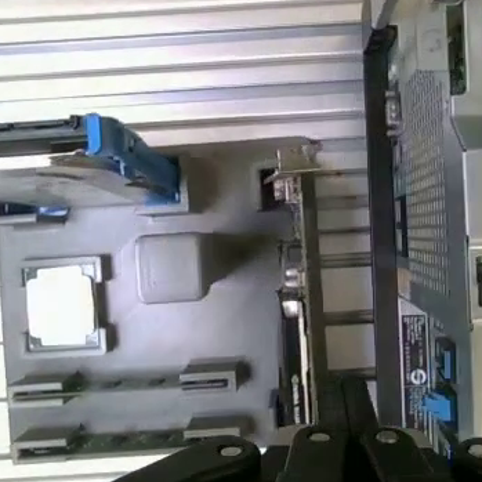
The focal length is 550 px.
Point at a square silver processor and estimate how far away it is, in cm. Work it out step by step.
Location: (60, 285)
Edge pixels: (62, 260), (67, 354)
Size in the image = √((67 - 62)² + (354 - 260)²) = 94 px
Physical size ≈ 6.2 cm
Distance = focal length · physical size / size in the image = 550 · 6.2 / 94 = 36.3 cm
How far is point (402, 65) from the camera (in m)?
0.307
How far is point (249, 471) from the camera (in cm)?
9.8
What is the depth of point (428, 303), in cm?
26.9
